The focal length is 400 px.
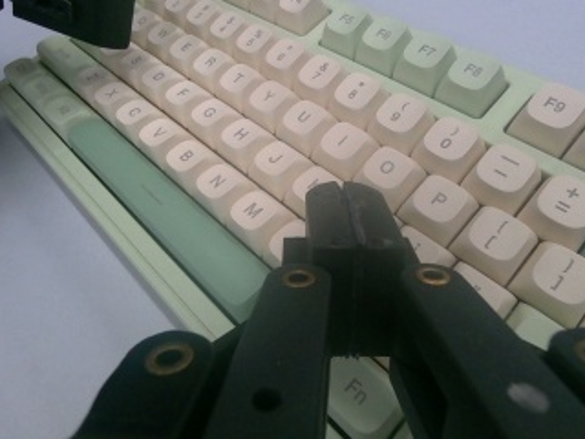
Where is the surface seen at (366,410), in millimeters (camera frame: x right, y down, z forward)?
(18, 45, 93)

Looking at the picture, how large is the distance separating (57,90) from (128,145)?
2.18 inches

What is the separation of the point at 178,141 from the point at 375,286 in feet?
0.339

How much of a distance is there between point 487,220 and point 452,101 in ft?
0.161

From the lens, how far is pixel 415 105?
5.15 inches

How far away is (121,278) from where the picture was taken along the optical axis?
160mm

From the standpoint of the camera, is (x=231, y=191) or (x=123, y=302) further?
(x=123, y=302)

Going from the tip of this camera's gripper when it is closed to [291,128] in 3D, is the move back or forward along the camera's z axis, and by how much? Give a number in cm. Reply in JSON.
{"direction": "forward", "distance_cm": 3.0}

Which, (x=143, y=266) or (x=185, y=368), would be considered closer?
(x=185, y=368)

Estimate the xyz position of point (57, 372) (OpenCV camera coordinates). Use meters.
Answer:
(-0.084, 0.055, 0.146)

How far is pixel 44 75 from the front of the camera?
0.192 m

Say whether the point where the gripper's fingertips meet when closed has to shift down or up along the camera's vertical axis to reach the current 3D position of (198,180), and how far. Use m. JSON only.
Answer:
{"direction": "up", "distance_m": 0.020}

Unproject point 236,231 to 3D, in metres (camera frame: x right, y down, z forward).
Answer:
(-0.018, 0.004, 0.129)

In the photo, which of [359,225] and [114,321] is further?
[114,321]

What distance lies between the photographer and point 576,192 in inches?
4.10

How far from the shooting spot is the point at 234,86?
160mm

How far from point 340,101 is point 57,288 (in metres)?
0.134

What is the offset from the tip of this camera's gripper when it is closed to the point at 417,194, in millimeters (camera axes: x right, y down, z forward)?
(23, -14, 6)

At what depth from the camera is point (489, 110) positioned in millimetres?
133

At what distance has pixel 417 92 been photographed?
0.472 ft

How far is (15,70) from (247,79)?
12.4 centimetres

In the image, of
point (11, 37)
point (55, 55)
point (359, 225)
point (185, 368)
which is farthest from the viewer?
point (11, 37)

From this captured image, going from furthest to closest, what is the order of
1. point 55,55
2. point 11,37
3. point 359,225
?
point 11,37 > point 55,55 > point 359,225

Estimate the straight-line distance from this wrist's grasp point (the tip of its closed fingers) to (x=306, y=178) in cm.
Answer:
2.9

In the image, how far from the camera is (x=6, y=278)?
171 mm

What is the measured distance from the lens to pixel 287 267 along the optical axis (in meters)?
0.076
